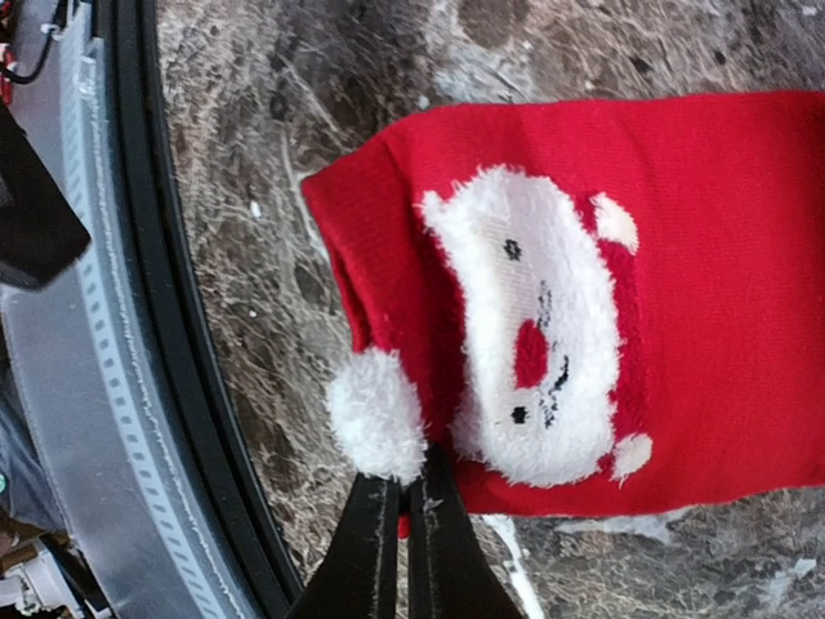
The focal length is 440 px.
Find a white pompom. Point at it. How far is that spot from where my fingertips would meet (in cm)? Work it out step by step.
Where the fingertips would meet: at (405, 468), depth ~ 8.1 cm
White pompom: at (373, 415), depth ~ 6.8 cm
Forward = object depth - fingertip depth = 6.8 - 8.1 = -1.3 cm
Right of the fingertips ~ -0.5 cm
Down from the fingertips ~ -1.4 cm
Straight-line distance = sqrt(forward**2 + right**2 + down**2) = sqrt((-1.3)**2 + (-0.5)**2 + (-1.4)**2) = 2.0 cm
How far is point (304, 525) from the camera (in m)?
0.15
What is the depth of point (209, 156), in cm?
14.0
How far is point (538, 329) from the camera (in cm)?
7.6
